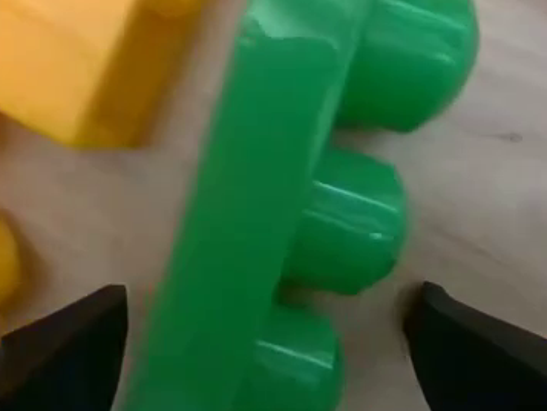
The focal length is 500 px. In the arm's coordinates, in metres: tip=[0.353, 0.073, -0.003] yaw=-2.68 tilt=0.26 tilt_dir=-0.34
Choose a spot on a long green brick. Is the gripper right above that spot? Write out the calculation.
Long green brick: pixel (291, 246)
Where the gripper would land: (272, 302)
Gap right in the picture ≈ 0.005 m
Gap up in the picture ≈ 0.017 m
Picture right, in the arm's axes = (cos(yaw), sin(yaw)) = (cos(-2.68), sin(-2.68)) = (-0.895, -0.445)
Picture up, in the arm's axes = (-sin(yaw), cos(yaw)) = (0.445, -0.895)
Move = gap right × picture right + gap up × picture up = 0.005 × (-0.895, -0.445) + 0.017 × (0.445, -0.895) = (0.003, -0.017) m
Target = tip + move = (0.353, 0.073) + (0.003, -0.017) = (0.356, 0.056) m
Length of the move = √(0.003² + (-0.017)²) = 0.017 m
Lined up (within 0.02 m)? 0.017 < 0.02, so yes
